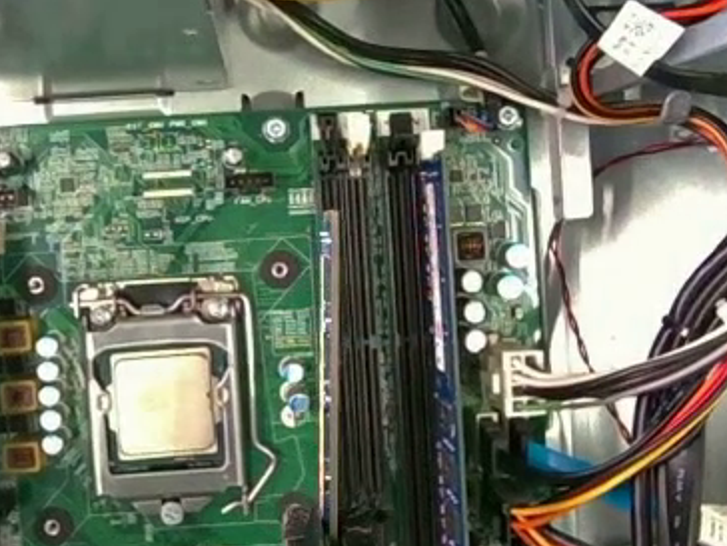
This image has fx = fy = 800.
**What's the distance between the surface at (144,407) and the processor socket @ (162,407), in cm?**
0.5 centimeters

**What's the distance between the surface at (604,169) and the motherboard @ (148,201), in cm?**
14.9 centimeters

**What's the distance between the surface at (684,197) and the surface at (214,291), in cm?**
16.0 centimeters

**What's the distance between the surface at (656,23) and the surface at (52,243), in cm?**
17.6 centimeters

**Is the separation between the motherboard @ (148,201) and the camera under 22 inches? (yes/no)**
yes

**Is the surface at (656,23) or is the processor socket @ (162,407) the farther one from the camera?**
the processor socket @ (162,407)

